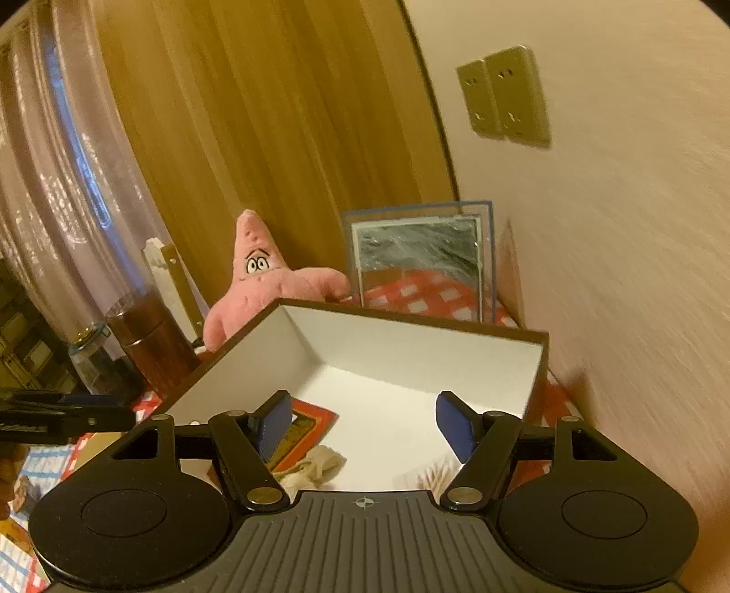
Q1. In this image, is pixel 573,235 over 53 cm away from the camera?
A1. Nope

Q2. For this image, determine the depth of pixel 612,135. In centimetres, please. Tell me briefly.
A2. 14.8 cm, roughly.

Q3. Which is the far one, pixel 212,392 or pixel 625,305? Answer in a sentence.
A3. Pixel 212,392 is further away.

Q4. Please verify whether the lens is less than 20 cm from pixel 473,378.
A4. Nope

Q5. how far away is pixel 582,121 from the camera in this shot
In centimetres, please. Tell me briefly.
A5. Close to 17.1 cm.

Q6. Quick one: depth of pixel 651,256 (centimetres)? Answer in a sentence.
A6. That's 15.2 cm.

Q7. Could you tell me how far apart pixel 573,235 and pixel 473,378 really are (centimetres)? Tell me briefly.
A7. About 16.8 cm.

